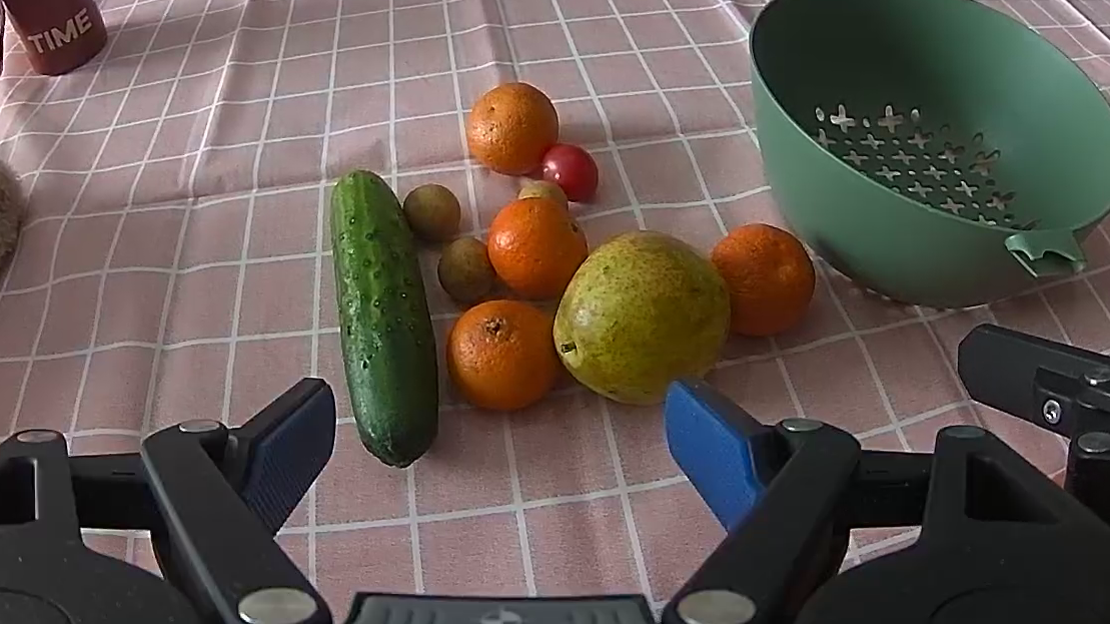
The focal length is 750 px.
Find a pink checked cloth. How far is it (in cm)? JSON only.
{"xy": [170, 283], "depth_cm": 34.2}
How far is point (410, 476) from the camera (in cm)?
26.7
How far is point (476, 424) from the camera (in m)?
0.282
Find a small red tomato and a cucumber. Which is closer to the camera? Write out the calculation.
Small red tomato: at (565, 165), depth ≈ 35.2 cm
Cucumber: at (386, 333), depth ≈ 27.3 cm
Comparison: 27.3 < 35.2
Closer: cucumber
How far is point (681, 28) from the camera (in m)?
0.474
